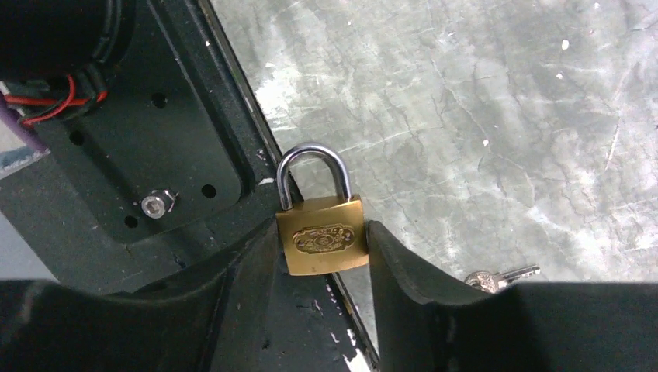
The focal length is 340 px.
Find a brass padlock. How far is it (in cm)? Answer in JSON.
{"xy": [320, 222], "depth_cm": 14.1}
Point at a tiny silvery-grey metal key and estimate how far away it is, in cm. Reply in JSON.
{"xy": [490, 282], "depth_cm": 15.9}
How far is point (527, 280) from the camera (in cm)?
15.9
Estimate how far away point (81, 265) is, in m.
0.16
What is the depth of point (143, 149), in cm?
13.7
